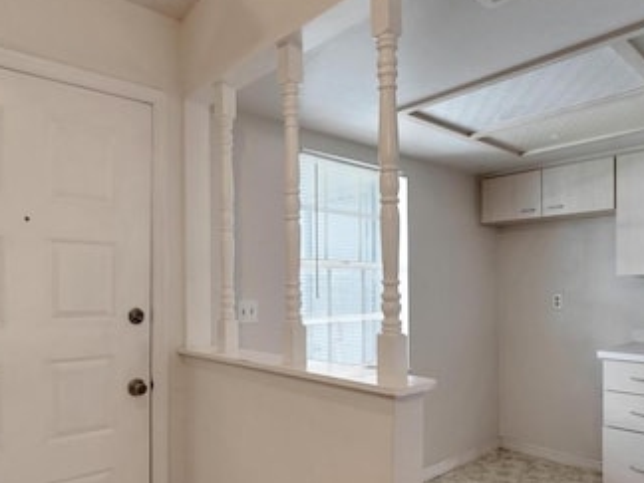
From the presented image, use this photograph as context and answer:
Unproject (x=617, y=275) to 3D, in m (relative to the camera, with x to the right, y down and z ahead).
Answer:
(2.01, 0.24, 3.42)

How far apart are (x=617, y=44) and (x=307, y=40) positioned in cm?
115

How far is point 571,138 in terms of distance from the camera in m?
3.11

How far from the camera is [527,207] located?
12.4 feet

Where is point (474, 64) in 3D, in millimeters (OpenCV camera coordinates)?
(621, -712, 2124)

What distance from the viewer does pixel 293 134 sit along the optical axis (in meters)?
1.71

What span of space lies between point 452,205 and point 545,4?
2.19m

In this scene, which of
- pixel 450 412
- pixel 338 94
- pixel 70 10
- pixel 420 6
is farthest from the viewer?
pixel 450 412

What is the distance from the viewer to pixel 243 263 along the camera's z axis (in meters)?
2.59

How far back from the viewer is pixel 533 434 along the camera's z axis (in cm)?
384

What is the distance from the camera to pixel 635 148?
10.8 feet

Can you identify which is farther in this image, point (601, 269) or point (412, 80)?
point (601, 269)

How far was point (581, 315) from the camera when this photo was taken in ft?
12.1

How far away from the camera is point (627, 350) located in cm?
305

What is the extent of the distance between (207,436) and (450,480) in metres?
2.06

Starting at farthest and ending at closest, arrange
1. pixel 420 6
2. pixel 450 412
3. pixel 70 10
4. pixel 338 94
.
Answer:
pixel 450 412
pixel 338 94
pixel 70 10
pixel 420 6

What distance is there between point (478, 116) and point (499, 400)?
2441mm

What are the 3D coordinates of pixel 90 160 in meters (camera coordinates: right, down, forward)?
(-0.91, -0.31, 2.03)

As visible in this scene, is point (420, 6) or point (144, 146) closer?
point (420, 6)

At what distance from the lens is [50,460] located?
6.04 ft

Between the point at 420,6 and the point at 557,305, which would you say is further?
the point at 557,305

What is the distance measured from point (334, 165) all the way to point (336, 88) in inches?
32.7

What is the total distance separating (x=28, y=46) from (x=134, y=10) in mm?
480
